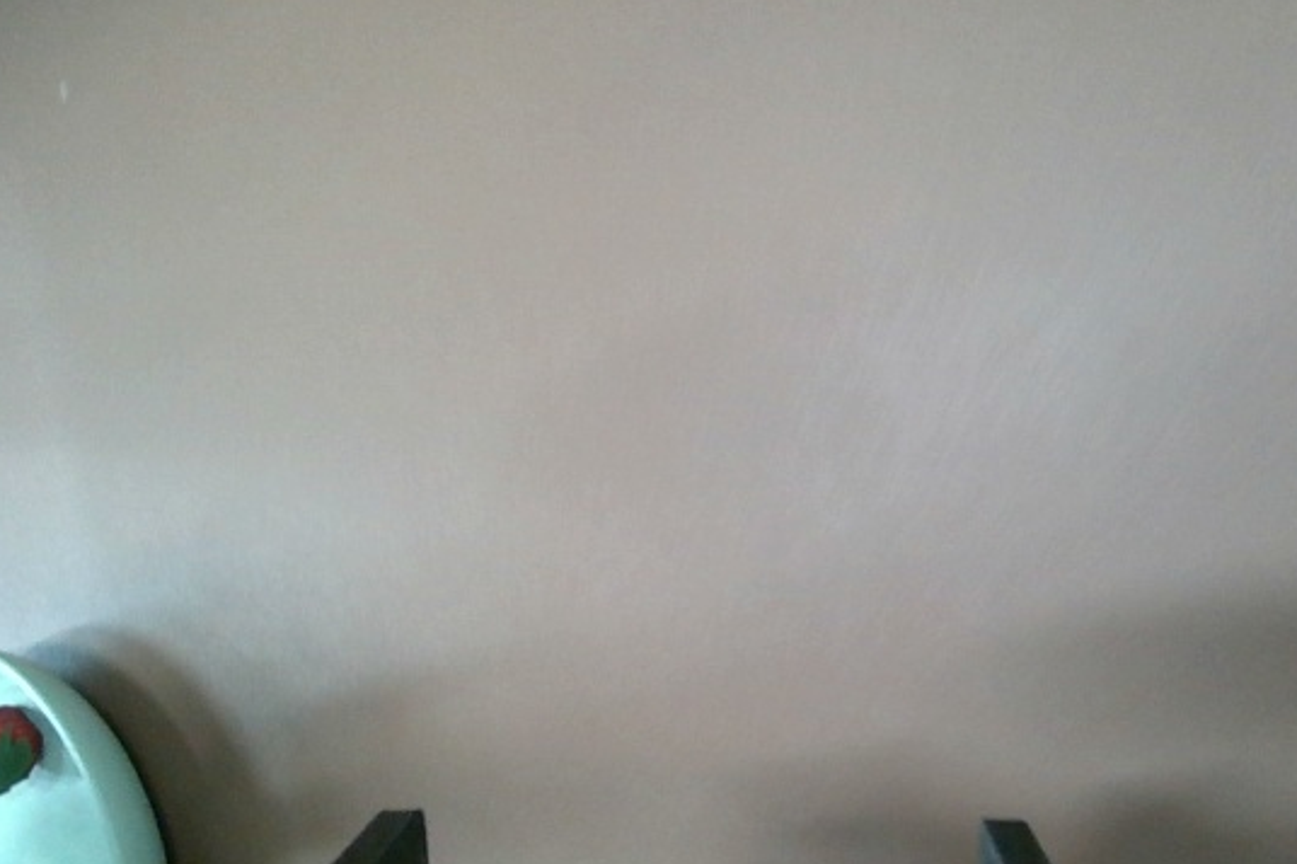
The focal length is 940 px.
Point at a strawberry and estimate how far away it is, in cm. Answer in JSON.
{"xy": [18, 739], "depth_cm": 35.5}
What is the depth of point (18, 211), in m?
0.38
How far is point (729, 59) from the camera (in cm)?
24.1
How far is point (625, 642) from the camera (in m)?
0.26
